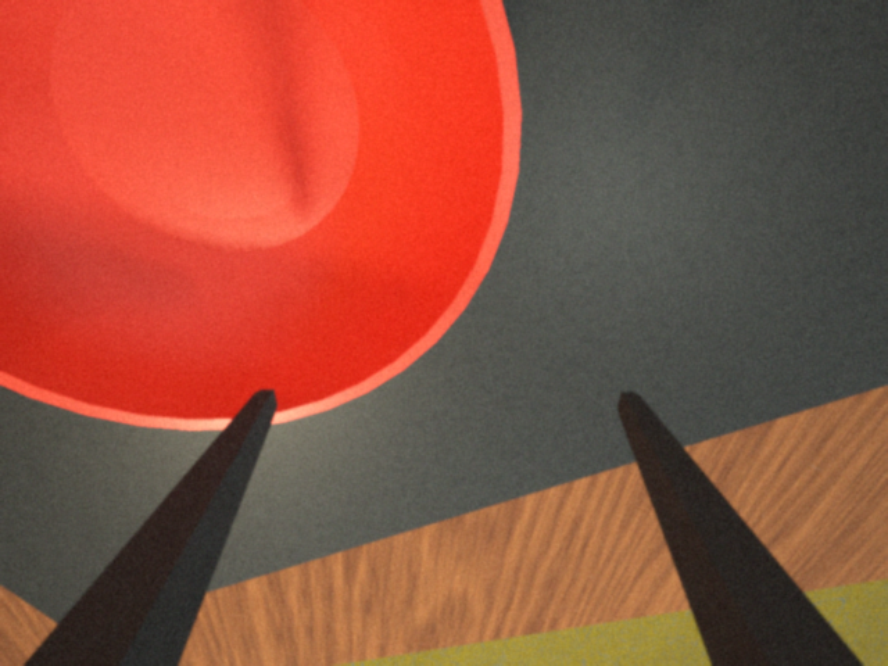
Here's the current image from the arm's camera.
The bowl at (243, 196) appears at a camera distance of 12.0 cm.
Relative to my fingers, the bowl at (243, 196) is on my left.
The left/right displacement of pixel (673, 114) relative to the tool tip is 5.8 cm to the right.
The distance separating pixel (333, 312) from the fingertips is 3.8 cm.
